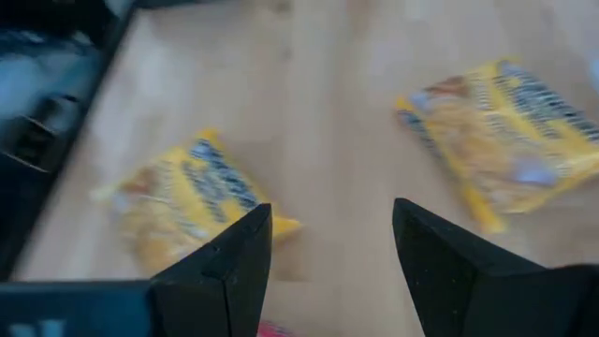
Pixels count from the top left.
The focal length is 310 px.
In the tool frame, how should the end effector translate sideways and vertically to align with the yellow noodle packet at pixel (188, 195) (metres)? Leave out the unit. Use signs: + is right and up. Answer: -0.09, -0.05
